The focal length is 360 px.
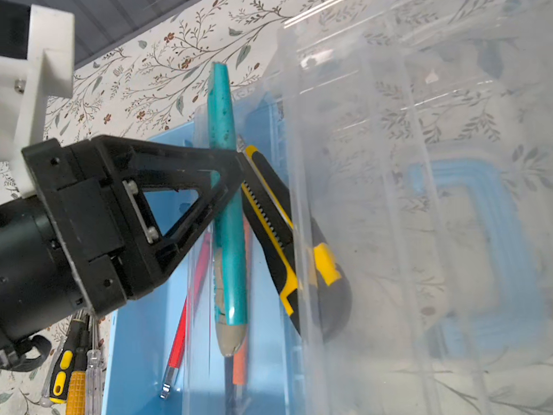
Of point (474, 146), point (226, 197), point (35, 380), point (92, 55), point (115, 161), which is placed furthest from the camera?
point (92, 55)

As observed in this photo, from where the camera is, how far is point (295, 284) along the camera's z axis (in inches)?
8.56

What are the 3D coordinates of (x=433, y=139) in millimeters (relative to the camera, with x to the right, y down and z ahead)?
(119, -49, 328)

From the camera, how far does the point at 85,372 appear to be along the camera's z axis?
339mm

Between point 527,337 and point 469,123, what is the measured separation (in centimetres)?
15.2

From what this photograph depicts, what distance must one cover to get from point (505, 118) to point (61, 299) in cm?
32.5

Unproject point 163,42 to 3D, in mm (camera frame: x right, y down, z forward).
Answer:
(-173, -232, 537)

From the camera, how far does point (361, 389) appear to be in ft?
0.875

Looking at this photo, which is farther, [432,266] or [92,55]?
[92,55]

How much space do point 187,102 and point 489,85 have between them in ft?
1.015

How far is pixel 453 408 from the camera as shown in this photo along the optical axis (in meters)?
0.248

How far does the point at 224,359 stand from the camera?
30.6 cm

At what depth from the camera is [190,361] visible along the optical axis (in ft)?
1.016

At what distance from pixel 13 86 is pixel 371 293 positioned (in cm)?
26.6

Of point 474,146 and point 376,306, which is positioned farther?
point 474,146

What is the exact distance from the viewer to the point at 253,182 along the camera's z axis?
0.267 m

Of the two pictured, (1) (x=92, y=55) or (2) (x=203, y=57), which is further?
(1) (x=92, y=55)

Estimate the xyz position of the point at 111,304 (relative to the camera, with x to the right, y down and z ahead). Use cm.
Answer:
(-6.0, 3.3, 11.9)

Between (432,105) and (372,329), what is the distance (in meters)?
0.180

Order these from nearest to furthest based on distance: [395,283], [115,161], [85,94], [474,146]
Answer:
1. [115,161]
2. [395,283]
3. [474,146]
4. [85,94]

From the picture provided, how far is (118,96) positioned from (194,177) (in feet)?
1.416

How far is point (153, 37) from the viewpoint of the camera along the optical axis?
55.4 cm

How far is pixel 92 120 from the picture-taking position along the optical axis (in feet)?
1.767
